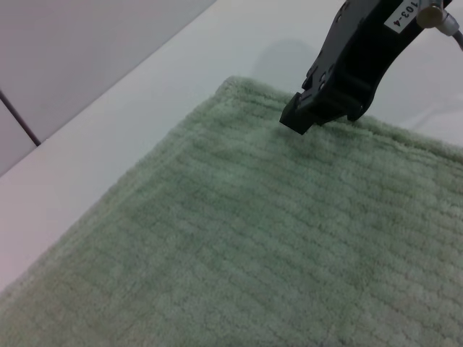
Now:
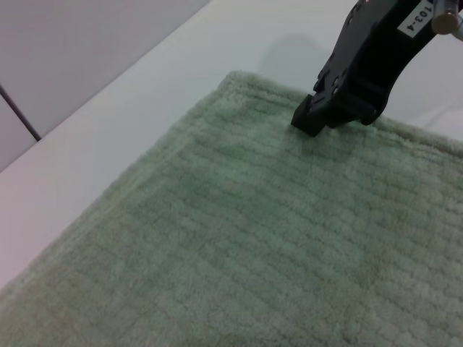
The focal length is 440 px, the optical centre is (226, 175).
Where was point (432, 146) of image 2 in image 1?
[427, 150]
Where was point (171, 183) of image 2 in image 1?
[169, 187]
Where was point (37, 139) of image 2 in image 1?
[37, 144]
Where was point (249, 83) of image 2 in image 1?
[246, 88]
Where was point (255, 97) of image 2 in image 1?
[252, 102]
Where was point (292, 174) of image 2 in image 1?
[289, 178]
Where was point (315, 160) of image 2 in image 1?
[311, 164]
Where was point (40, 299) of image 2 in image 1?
[39, 302]
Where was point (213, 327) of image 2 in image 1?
[209, 328]
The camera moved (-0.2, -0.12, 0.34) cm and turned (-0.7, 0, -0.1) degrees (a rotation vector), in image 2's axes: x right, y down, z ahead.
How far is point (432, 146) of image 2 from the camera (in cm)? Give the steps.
Same point in image 1: (427, 150)
Lens distortion: small
Corrected for the turn = (427, 150) rotated by (0.7, 0, 0.1) degrees = (427, 145)
Shift in x = 427 - 432 = -5 px, too small to triangulate
Depth by eye ≈ 27.3 cm
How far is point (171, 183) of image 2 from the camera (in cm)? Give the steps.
Same point in image 1: (169, 187)
Lens distortion: small
Corrected for the turn = (169, 187) rotated by (0.7, 0, 0.1) degrees = (169, 182)
Shift in x = 169 - 171 = -2 px, too small to triangulate
Depth by eye ≈ 29.9 cm
